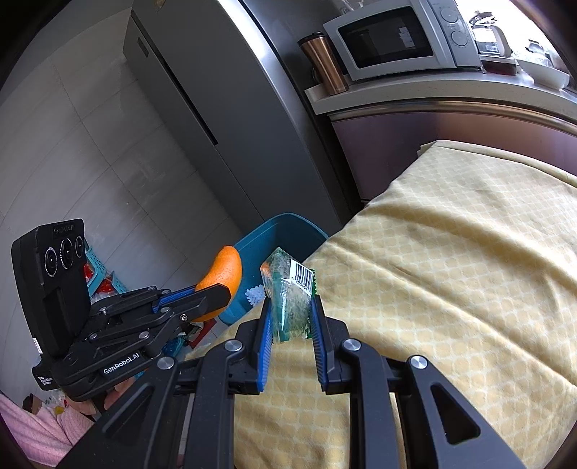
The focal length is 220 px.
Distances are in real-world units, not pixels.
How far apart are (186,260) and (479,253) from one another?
1.50m

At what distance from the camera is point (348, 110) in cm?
49.6

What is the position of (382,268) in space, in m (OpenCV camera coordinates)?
(0.077, 0.015, 0.172)

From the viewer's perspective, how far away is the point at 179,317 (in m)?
0.13

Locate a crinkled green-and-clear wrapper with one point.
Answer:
(290, 289)

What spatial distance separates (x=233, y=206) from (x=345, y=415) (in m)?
1.31

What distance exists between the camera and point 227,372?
6.4cm

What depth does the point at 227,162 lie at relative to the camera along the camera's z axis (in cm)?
93.5

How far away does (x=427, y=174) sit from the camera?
0.22 meters

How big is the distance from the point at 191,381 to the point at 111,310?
0.13 m

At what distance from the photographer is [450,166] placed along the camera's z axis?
21.2cm

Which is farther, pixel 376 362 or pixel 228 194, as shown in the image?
pixel 228 194

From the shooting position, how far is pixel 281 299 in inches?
4.32

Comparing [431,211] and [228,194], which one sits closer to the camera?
[431,211]

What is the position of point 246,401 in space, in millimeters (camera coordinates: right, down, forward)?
(-34, 117, 140)

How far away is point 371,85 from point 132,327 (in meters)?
0.65

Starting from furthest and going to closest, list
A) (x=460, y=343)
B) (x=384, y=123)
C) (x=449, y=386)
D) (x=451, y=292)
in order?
1. (x=384, y=123)
2. (x=451, y=292)
3. (x=460, y=343)
4. (x=449, y=386)

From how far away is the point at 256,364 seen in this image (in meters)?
0.07
